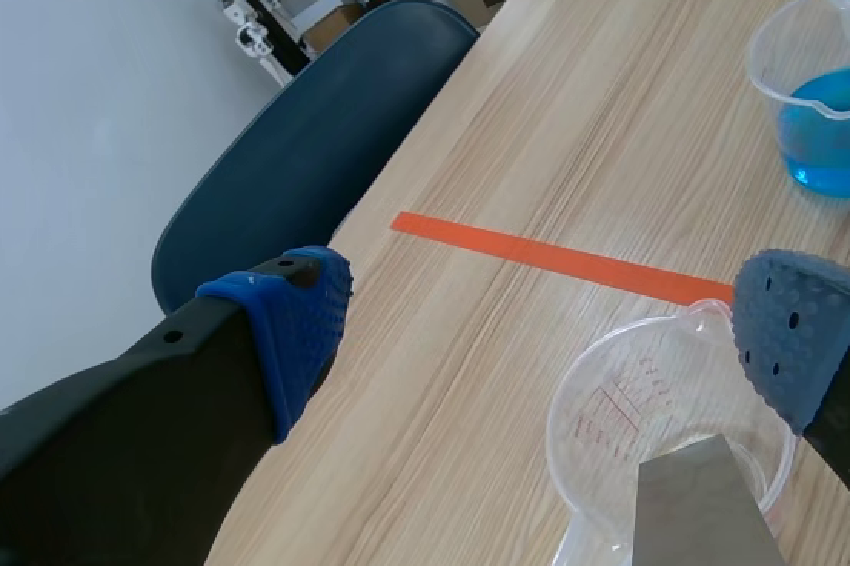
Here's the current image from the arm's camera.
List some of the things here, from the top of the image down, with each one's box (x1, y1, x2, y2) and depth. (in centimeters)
1. cardboard box: [303, 5, 364, 52]; 209.5 cm
2. orange strip: [392, 212, 733, 305]; 36.0 cm

